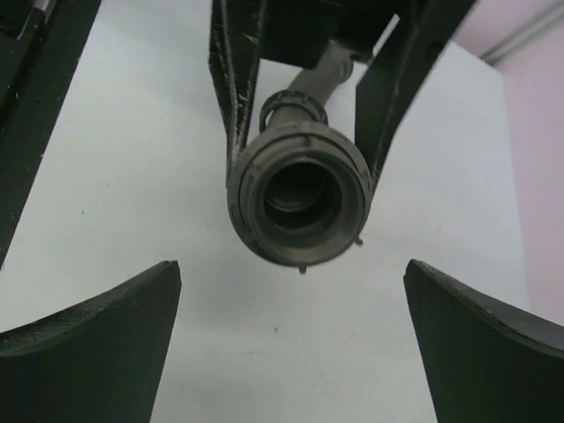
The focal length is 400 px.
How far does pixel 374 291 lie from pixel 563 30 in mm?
613

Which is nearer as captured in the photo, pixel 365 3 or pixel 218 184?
pixel 365 3

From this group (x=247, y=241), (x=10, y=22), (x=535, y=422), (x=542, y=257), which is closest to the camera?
(x=535, y=422)

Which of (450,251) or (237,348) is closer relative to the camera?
(237,348)

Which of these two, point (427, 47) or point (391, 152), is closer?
point (427, 47)

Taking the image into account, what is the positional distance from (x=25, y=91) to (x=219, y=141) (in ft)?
0.60

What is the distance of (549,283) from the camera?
1.946 feet

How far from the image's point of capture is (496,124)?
72.9 centimetres

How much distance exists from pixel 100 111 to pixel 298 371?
0.33 metres

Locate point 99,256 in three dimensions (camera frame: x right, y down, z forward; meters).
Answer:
(-0.160, 0.040, 0.350)

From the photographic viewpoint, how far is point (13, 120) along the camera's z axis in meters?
0.36

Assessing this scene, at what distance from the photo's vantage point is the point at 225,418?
0.36m

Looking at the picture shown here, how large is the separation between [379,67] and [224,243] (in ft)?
0.85

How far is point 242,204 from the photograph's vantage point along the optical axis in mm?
163

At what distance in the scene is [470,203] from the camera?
624mm

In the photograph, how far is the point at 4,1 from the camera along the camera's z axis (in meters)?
0.37

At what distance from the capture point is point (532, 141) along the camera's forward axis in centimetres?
68.9

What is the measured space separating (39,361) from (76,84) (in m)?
0.39

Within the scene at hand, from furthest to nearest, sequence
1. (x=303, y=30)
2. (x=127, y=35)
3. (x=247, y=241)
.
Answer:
(x=127, y=35), (x=303, y=30), (x=247, y=241)

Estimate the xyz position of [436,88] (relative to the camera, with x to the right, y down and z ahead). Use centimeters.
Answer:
(26.5, -21.2, 67.4)

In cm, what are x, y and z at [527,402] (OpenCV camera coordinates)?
(4.5, 3.5, 6.9)

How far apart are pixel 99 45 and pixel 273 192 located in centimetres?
33.4

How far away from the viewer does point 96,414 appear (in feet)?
0.29
